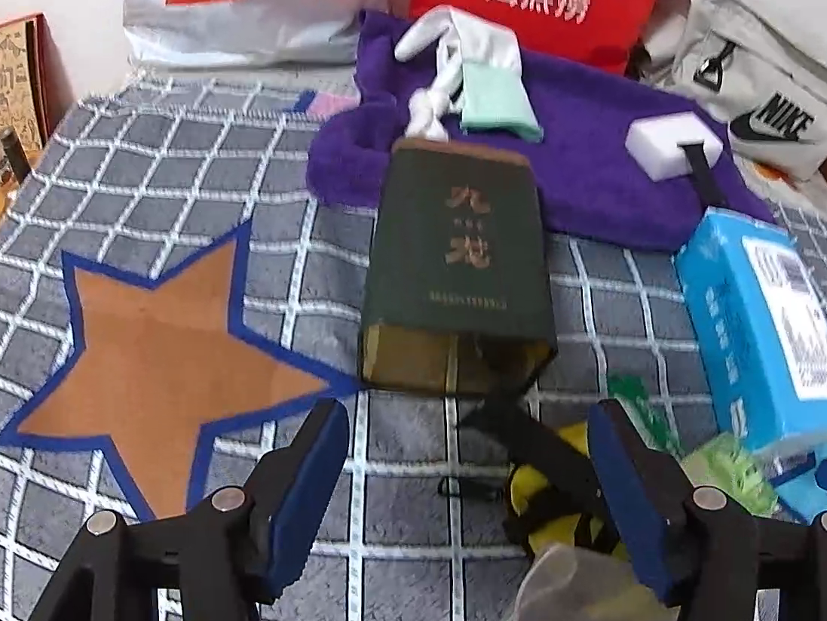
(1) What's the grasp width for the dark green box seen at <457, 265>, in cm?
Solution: About 7.7 centimetres across.
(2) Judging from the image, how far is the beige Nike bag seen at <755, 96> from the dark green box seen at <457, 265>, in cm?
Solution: Estimated: 43.7 centimetres.
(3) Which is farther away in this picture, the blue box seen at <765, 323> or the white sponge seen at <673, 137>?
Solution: I think the white sponge.
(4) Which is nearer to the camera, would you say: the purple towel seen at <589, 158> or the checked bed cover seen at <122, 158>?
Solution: The checked bed cover, I think.
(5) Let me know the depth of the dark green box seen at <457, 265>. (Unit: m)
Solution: Close to 0.191 metres.
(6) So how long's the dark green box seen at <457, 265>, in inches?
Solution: 5.1 inches or so.
